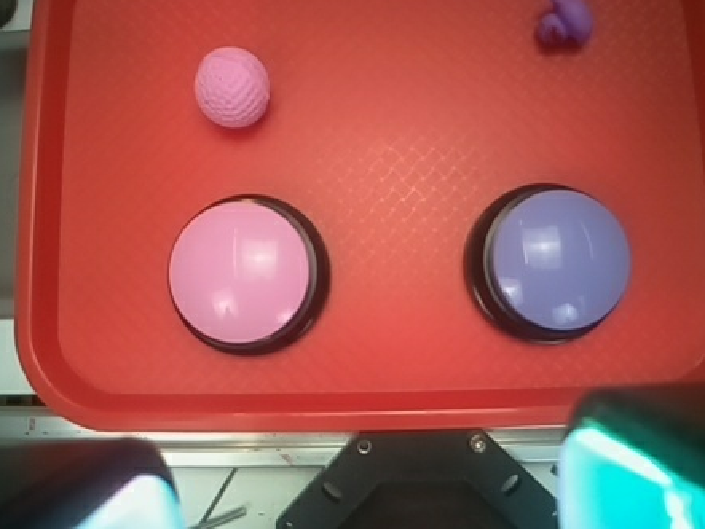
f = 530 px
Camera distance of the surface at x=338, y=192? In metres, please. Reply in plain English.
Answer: The depth of the surface at x=338, y=192 is 0.305 metres.
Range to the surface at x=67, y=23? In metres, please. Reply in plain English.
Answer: Measured from the camera, the surface at x=67, y=23 is 0.317 metres away.
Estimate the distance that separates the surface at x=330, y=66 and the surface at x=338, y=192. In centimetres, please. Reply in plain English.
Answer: The vector from the surface at x=330, y=66 to the surface at x=338, y=192 has a length of 7.6 centimetres.
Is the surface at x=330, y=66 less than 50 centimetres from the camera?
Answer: Yes
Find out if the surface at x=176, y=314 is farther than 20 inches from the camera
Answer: No
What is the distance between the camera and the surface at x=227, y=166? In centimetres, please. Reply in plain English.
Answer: In camera coordinates, the surface at x=227, y=166 has a depth of 30.9 centimetres.
